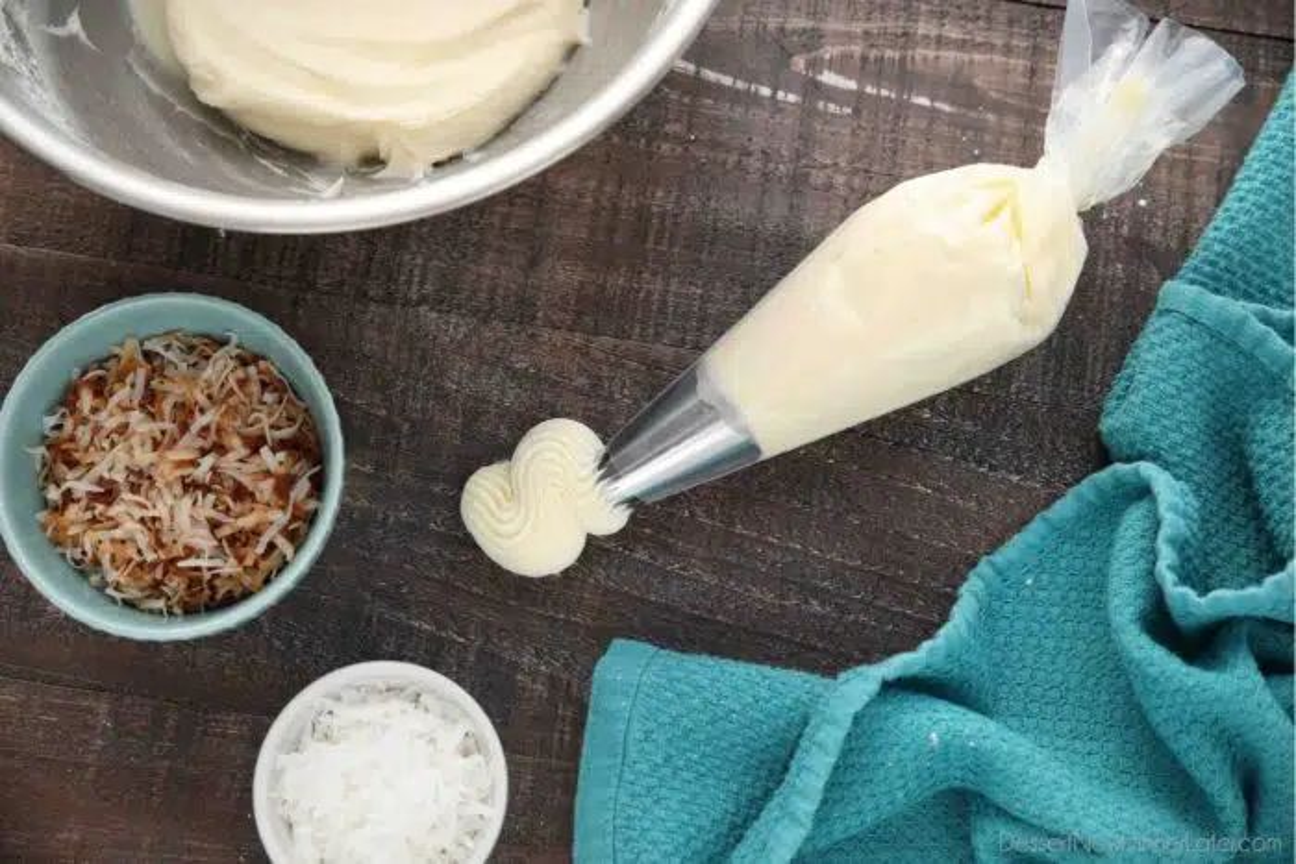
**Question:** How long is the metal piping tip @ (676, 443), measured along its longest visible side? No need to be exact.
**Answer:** 49 mm.

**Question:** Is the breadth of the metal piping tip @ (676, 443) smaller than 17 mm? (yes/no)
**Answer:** No.

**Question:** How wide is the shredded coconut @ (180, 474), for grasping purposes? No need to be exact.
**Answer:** 84 mm.

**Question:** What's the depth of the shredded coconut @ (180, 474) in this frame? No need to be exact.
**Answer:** 686 mm.

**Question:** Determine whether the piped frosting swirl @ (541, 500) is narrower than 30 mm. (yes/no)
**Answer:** No.

